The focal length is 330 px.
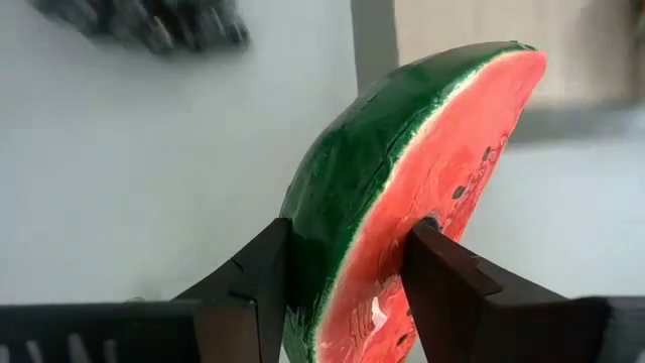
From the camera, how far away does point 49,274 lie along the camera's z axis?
18.5 centimetres

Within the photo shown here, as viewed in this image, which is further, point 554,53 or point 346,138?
point 554,53

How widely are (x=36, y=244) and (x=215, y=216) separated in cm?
10.2

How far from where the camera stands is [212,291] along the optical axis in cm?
6.1

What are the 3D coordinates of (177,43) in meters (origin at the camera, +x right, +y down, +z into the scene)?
(-0.084, -0.079, 0.190)

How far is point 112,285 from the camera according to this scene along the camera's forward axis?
18.7 cm

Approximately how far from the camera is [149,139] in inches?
7.50

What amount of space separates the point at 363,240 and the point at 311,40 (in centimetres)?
15.8

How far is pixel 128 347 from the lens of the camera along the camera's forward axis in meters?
0.035

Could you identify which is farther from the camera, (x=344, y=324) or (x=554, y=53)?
(x=554, y=53)

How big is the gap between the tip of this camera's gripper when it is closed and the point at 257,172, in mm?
99

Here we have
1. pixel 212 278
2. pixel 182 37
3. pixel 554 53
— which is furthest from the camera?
pixel 554 53

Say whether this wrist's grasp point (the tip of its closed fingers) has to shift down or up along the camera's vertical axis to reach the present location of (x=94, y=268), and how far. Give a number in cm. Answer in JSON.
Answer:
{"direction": "down", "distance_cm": 3.3}

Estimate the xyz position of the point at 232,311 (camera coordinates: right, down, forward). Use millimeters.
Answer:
(-14, 21, 52)

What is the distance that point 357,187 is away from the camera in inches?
2.89

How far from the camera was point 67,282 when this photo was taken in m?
0.186

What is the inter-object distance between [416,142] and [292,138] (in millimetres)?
128

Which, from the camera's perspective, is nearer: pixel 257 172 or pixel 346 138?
pixel 346 138

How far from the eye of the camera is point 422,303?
0.273ft

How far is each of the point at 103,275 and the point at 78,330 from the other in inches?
7.34

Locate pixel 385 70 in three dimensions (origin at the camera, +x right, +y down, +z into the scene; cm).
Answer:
(3.9, -6.7, 19.9)

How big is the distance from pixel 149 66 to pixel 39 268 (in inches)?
5.20

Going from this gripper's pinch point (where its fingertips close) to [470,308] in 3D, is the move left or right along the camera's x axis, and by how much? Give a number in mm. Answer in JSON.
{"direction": "right", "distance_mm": 18}

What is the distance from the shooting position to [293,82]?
7.71 inches

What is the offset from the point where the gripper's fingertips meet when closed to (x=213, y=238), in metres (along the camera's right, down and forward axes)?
(-0.073, 0.016, 0.081)

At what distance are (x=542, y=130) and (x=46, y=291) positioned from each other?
12.21 inches

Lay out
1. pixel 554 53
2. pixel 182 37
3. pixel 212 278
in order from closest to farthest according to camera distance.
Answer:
pixel 212 278 < pixel 182 37 < pixel 554 53
